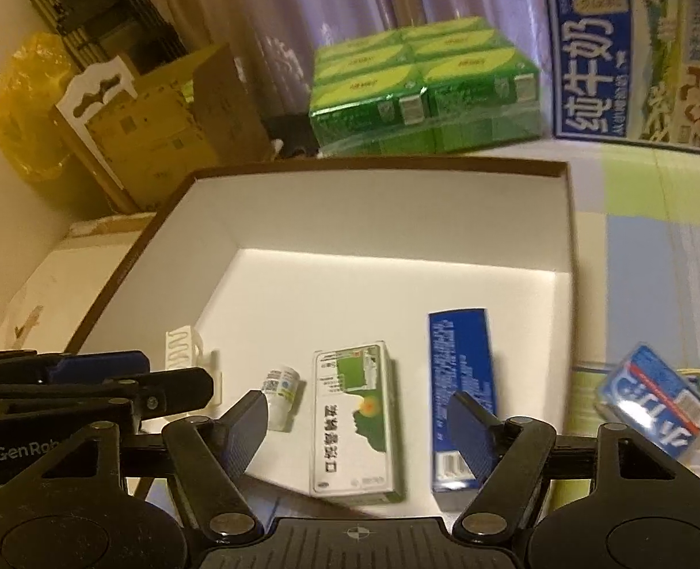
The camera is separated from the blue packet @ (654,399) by 22.5 centimeters.
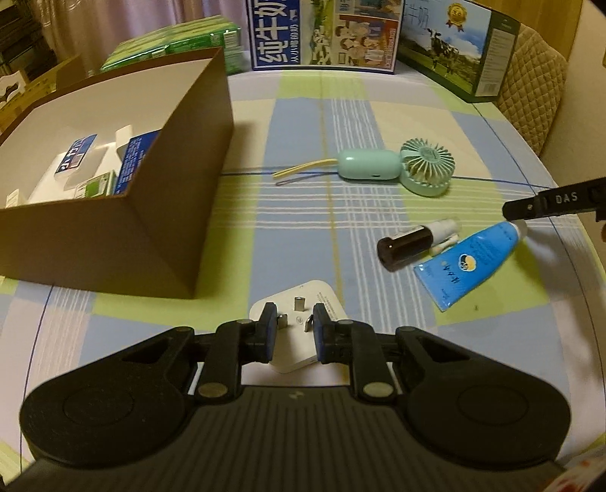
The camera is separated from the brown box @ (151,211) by 14.4 centimeters.
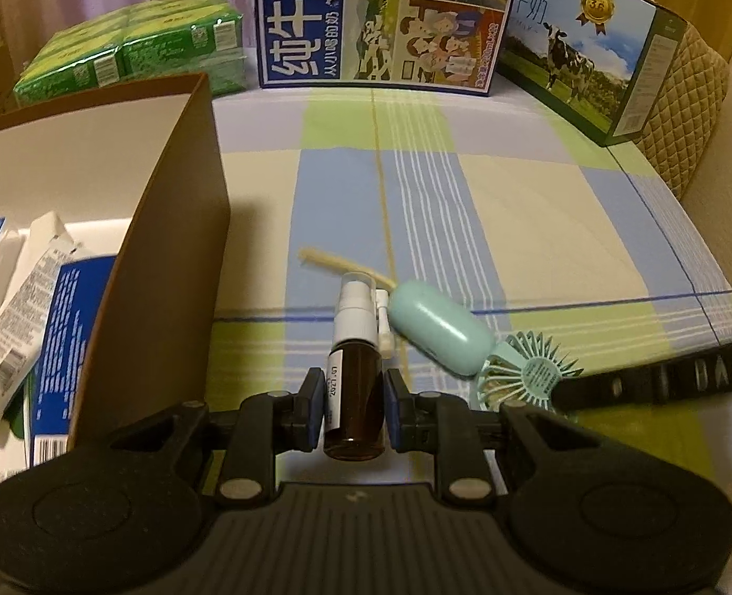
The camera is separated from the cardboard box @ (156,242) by 13.8 centimeters.
